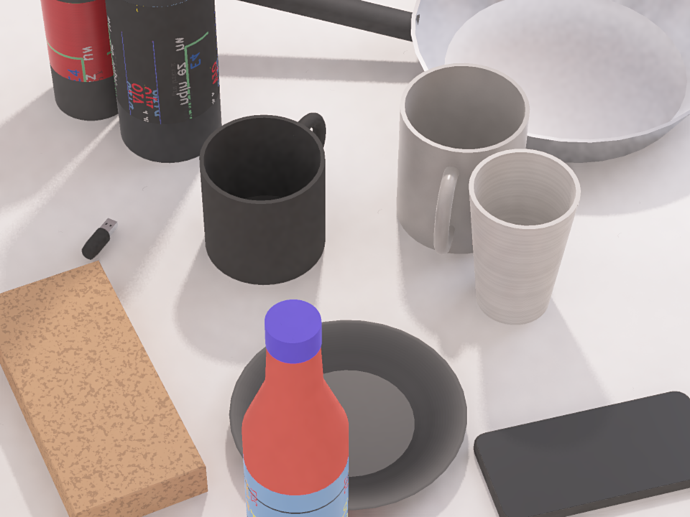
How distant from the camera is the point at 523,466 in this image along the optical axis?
3.956 feet

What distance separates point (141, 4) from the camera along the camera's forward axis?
1284 mm

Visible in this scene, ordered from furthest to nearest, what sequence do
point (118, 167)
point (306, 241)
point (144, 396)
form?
point (118, 167)
point (306, 241)
point (144, 396)

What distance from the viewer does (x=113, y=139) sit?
1.412 metres

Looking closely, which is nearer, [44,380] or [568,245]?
[44,380]

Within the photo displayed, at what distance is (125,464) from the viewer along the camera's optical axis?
118.0 centimetres

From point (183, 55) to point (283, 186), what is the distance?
0.119 metres

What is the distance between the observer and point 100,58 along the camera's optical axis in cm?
138.2

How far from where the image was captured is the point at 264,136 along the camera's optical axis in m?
1.325

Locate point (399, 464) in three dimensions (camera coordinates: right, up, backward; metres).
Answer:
(0.035, -0.131, -1.208)

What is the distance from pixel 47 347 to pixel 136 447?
0.339ft

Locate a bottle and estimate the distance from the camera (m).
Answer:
(295, 424), 1.029 m

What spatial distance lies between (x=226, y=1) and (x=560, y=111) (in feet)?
0.947

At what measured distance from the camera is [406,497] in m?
1.180

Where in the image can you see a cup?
(518,250)

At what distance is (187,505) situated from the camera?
3.917 ft

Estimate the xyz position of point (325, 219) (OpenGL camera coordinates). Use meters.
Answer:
(-0.014, 0.027, -1.326)

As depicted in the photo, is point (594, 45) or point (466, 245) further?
point (594, 45)

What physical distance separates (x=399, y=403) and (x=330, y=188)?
0.204 m
